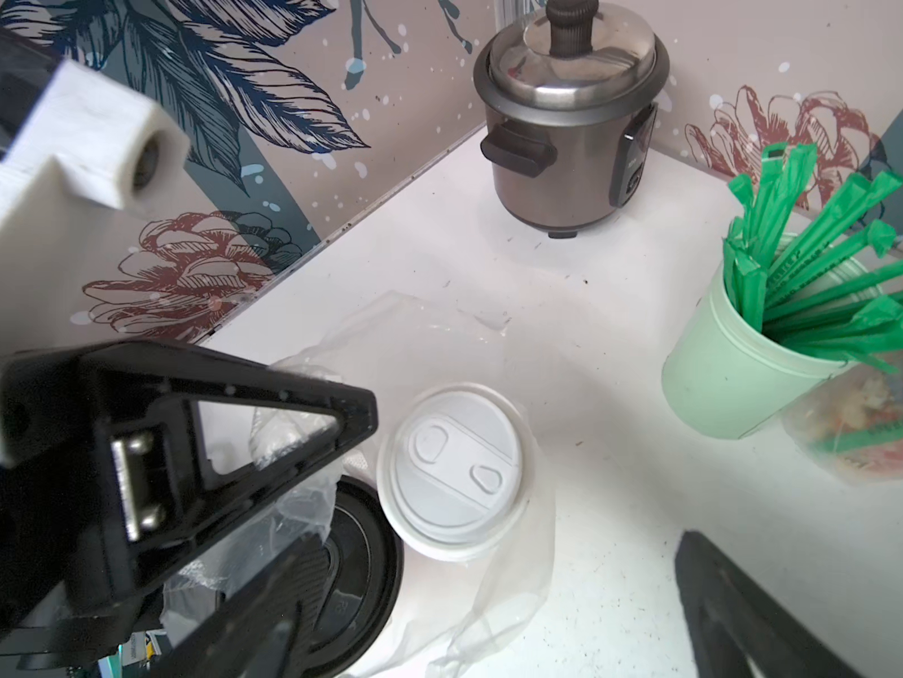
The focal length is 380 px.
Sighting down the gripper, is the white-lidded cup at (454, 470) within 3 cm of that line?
nope
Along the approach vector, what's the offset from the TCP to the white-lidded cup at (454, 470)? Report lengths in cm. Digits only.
9.0
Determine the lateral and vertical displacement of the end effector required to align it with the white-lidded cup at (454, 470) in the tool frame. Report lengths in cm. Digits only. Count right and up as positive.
(-2.6, -6.4)
